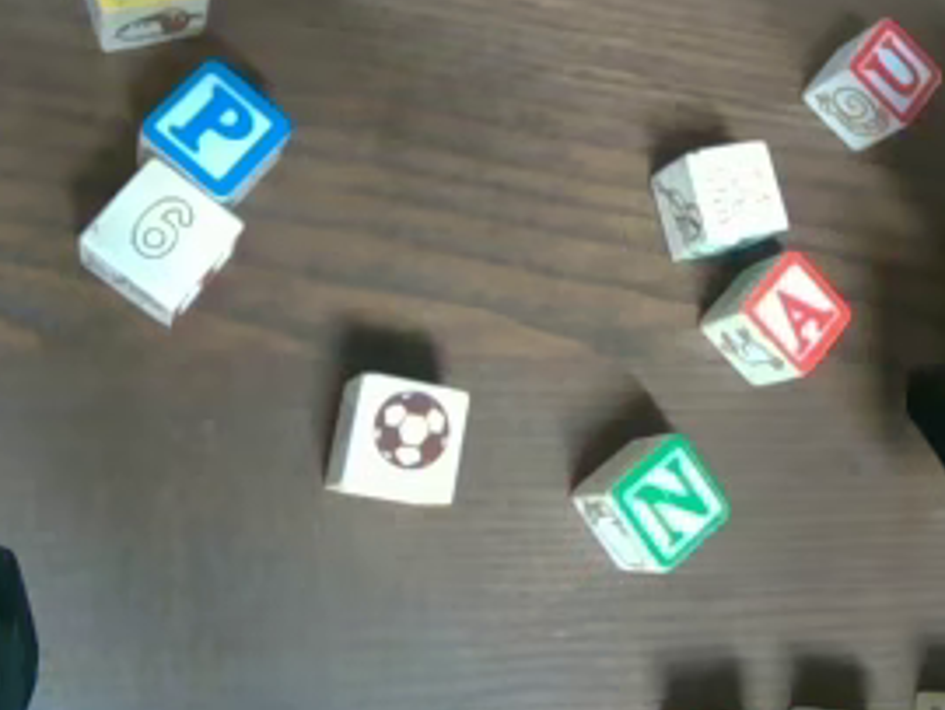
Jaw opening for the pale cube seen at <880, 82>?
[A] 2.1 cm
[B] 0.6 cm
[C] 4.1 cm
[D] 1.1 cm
C

